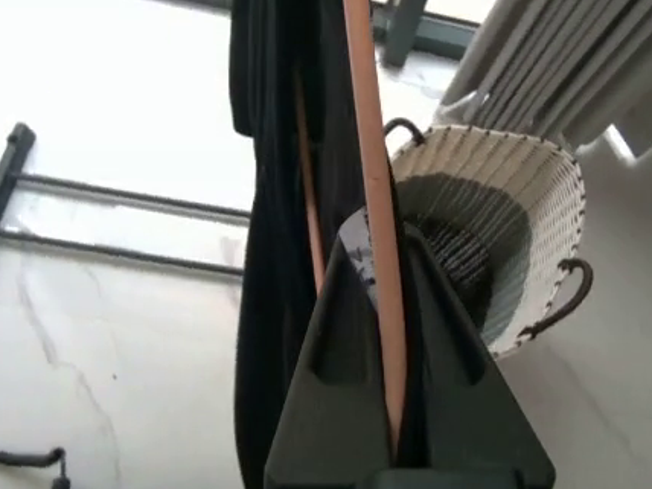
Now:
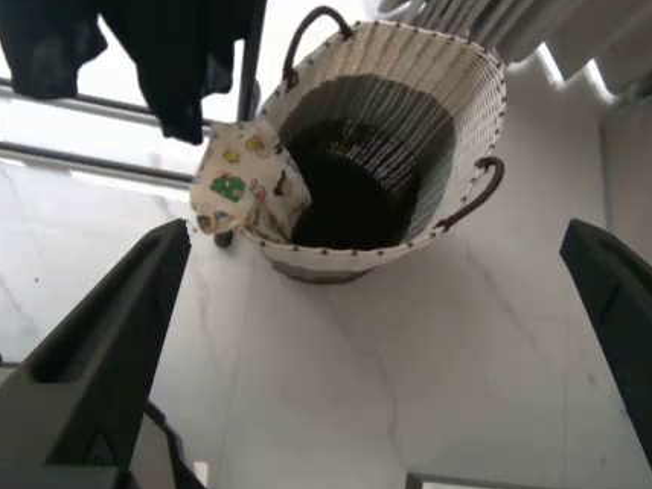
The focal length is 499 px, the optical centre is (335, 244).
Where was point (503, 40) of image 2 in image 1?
[570, 125]
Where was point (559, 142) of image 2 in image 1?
[637, 225]
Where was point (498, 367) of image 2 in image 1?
[590, 473]
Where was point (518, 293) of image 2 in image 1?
[606, 388]
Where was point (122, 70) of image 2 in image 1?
[200, 173]
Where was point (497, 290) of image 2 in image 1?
[582, 385]
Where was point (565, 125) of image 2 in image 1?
[642, 207]
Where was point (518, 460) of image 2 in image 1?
out of view
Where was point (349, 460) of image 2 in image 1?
out of view
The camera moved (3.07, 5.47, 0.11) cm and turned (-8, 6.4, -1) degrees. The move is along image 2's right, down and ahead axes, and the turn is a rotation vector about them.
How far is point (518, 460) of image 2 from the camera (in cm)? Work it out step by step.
Match in image 1: out of view, so can't triangulate
Depth by eye ~ 110.4 cm
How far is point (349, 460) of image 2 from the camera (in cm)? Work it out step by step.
Match in image 1: out of view, so can't triangulate
Depth by eye ~ 104.0 cm
